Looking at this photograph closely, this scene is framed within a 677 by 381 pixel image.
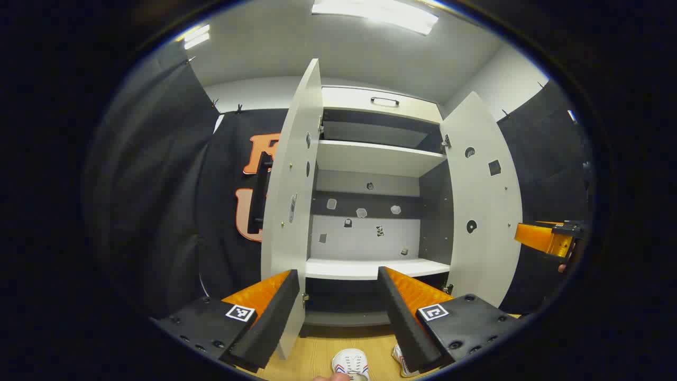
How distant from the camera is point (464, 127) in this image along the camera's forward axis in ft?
1.20

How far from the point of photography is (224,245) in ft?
2.14

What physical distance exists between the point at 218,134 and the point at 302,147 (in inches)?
34.38

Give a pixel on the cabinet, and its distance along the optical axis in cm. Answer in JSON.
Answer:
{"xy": [370, 159], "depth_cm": 53.6}

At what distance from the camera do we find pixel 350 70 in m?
1.61

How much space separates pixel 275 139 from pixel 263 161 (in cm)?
66.0

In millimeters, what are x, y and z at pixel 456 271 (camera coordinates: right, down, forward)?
(326, 244, 336)

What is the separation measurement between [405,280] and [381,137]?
664 millimetres

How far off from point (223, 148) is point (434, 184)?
40.71 inches

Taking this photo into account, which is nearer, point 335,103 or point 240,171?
point 335,103

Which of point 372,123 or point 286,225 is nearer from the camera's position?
point 286,225

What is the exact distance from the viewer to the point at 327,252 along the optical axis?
0.58 metres

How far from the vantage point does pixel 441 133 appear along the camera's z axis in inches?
19.33

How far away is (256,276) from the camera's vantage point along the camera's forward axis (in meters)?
0.66

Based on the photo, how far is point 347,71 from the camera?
163.4 cm

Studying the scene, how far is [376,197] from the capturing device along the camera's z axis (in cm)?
62.5

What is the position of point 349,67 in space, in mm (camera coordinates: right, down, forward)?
(148, -1804, 1563)

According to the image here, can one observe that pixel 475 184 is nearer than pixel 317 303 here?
Yes

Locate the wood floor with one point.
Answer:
(318, 354)
